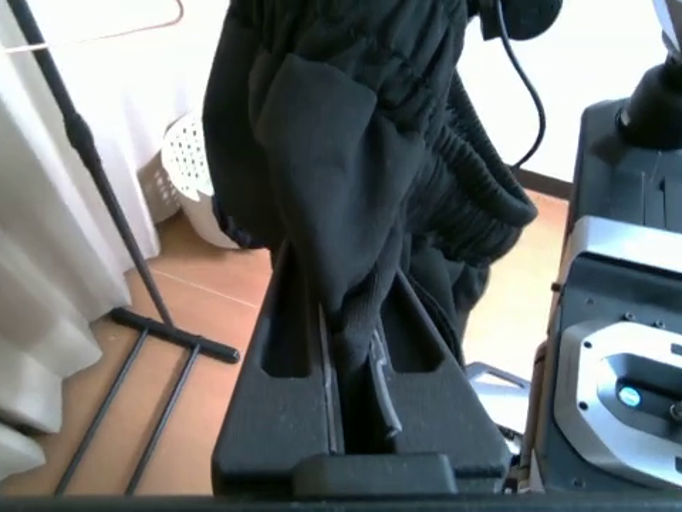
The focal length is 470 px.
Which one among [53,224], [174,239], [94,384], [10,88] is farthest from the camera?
[174,239]

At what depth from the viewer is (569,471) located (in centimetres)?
40.3

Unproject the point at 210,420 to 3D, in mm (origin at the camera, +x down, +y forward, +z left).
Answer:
(440, 1207, 350)

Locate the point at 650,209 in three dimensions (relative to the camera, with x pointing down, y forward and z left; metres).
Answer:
(-0.050, 0.527, -0.330)

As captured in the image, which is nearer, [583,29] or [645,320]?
[645,320]

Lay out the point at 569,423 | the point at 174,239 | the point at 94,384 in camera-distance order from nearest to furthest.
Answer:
the point at 569,423
the point at 94,384
the point at 174,239

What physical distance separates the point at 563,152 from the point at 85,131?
1.502 meters

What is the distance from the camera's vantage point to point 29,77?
0.796 metres

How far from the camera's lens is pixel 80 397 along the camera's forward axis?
3.894ft

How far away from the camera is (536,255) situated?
1.626 metres

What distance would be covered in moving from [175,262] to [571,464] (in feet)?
4.239

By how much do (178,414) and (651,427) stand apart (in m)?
1.093

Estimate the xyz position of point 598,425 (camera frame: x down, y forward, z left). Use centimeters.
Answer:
(14.3, 40.9, -21.6)

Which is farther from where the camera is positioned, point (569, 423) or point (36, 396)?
point (36, 396)

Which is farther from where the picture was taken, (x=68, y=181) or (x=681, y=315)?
(x=68, y=181)

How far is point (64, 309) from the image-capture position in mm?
1054

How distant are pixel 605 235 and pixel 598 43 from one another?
1.066 meters

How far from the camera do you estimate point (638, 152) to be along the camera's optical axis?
56.6 centimetres

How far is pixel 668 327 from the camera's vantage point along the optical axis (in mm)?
478

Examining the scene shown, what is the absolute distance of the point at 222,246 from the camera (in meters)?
1.477

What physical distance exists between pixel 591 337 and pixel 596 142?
255 millimetres

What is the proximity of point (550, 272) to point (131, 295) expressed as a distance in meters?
1.352

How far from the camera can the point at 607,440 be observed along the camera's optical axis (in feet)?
1.320
